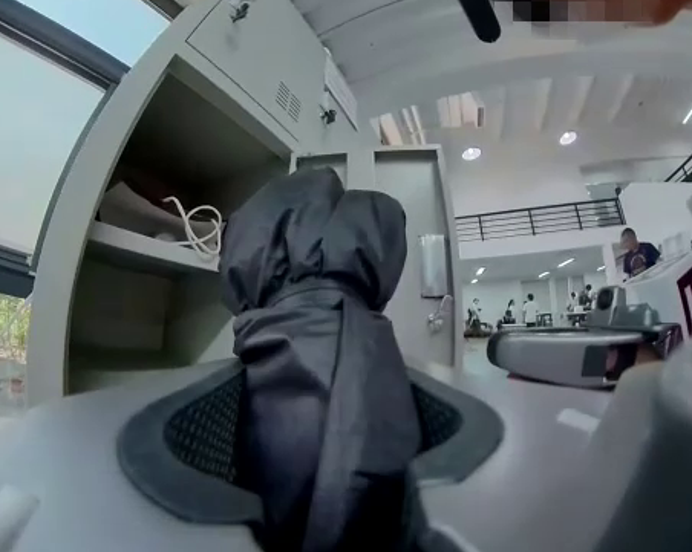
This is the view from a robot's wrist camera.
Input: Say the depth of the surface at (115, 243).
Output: The camera is 17.3 cm from the surface at (115, 243).
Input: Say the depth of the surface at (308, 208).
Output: The camera is 10.7 cm from the surface at (308, 208).
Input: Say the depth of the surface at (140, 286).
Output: The camera is 41.8 cm from the surface at (140, 286).
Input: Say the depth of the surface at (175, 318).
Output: The camera is 47.2 cm from the surface at (175, 318).
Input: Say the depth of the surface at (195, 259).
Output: The camera is 26.5 cm from the surface at (195, 259).
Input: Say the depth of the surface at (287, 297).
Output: The camera is 10.1 cm from the surface at (287, 297).
